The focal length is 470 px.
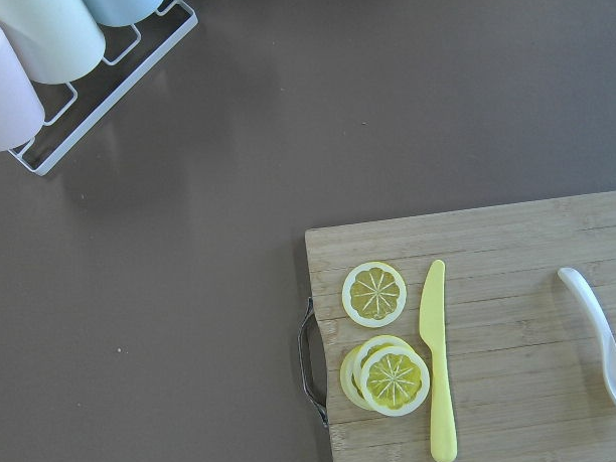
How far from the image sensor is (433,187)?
1.507 ft

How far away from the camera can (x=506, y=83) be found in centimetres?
47.7

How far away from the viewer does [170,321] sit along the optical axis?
442mm

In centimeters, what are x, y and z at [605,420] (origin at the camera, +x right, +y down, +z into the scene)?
(26.2, 16.7, 40.5)

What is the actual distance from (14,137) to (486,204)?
1.383 ft

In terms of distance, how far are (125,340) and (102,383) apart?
0.044m

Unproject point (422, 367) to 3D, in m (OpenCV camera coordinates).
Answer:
(0.098, 0.117, 0.398)

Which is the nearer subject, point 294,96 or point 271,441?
point 271,441

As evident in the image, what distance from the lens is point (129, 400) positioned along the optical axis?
0.430 meters

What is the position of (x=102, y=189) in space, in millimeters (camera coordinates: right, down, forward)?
(-204, -41, 465)

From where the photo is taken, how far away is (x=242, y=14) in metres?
0.495

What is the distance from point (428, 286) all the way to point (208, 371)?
0.712 ft

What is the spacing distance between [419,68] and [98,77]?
32.8 centimetres

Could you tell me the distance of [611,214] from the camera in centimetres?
43.8

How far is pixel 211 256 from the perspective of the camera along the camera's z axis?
452 mm

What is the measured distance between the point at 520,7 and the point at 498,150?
0.161m

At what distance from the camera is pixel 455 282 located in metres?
0.428

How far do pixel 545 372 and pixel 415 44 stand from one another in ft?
1.126

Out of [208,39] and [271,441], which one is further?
[208,39]

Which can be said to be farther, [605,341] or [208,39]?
[208,39]

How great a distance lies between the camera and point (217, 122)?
1.559 feet
